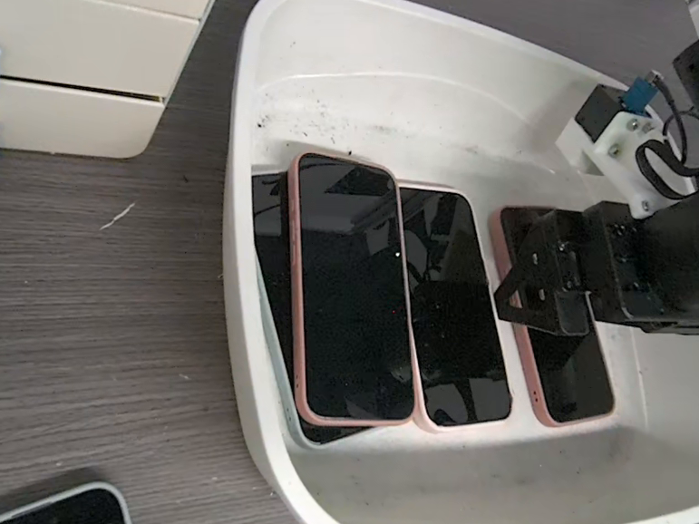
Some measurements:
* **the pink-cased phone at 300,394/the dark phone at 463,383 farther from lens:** The dark phone
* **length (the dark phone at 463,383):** 14.4cm
